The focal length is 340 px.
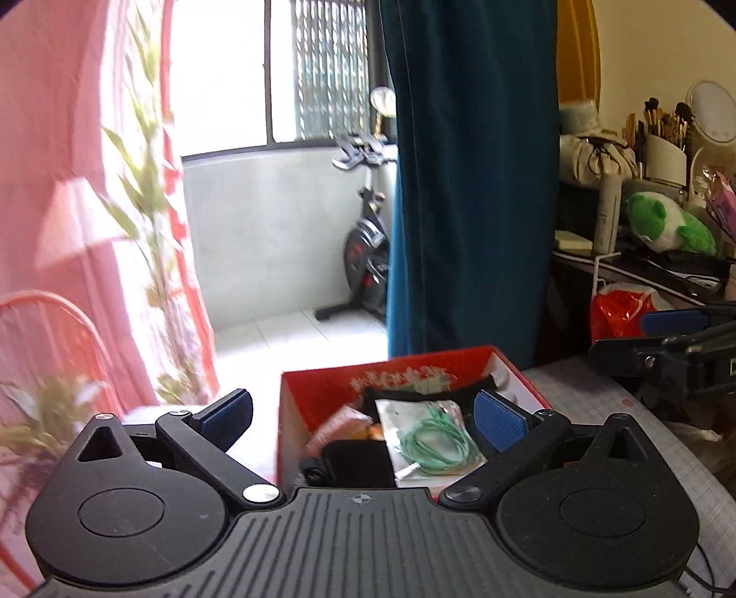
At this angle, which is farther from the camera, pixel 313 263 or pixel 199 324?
pixel 313 263

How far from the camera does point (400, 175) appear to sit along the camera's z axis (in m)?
0.473

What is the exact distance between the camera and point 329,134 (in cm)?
204.3

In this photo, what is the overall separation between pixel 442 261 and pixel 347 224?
170.3 cm

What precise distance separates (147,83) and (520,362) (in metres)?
1.059

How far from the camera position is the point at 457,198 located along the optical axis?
50.0 centimetres

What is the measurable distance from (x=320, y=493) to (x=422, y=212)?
49.0cm

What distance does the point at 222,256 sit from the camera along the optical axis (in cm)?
188.3

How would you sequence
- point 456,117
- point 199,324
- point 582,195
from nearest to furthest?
point 456,117
point 582,195
point 199,324

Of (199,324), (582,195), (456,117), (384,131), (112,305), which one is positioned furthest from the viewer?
(384,131)

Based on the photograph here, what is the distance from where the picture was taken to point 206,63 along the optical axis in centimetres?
149.0

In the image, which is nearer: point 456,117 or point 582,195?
point 456,117

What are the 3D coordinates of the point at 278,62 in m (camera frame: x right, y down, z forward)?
(-0.534, -1.564, 1.711)

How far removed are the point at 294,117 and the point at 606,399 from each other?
215.4 centimetres

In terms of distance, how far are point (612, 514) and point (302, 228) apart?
2122mm

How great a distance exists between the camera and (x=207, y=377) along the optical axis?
96.9 cm

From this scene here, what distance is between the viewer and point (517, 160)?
17.86 inches

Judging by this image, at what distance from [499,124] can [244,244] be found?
1745 mm

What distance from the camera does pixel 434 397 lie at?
455mm

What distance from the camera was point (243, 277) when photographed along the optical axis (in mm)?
1987

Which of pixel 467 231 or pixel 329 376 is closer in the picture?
pixel 329 376

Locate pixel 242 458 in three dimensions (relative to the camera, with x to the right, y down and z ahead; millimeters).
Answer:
(-177, 217, 453)

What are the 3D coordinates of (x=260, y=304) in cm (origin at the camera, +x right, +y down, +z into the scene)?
(-64.0, -3.9, 209.5)
